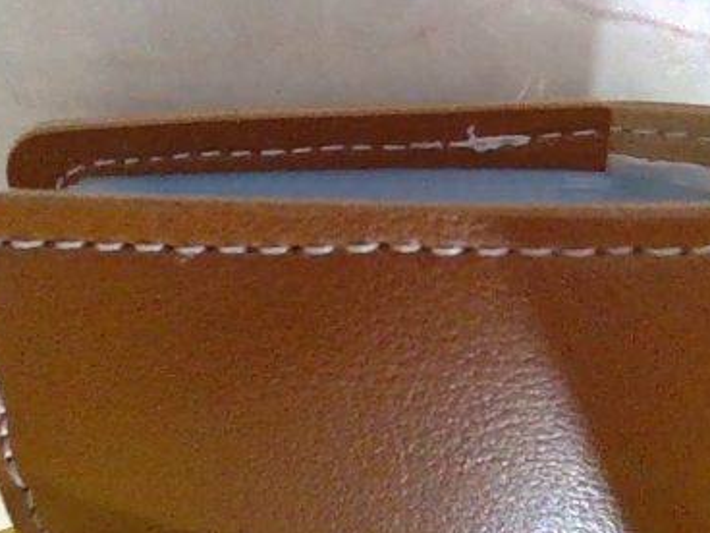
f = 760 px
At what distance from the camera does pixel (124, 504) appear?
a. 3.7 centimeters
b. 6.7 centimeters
b
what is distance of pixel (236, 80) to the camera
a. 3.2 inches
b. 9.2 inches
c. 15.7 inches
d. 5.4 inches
a
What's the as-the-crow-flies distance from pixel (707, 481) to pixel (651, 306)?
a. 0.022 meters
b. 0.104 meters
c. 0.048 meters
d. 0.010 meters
a
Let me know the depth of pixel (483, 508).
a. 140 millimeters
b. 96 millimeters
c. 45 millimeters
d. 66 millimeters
d
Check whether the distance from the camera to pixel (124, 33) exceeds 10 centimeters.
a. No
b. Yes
a
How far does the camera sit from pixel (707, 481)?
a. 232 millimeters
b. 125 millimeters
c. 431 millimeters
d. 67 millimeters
d
